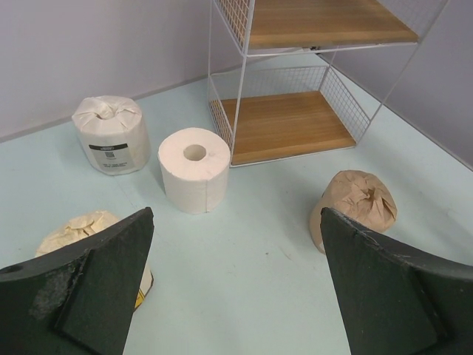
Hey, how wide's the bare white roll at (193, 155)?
It's about 10.4 cm across.
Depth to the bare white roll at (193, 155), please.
Depth: 47.6 cm.
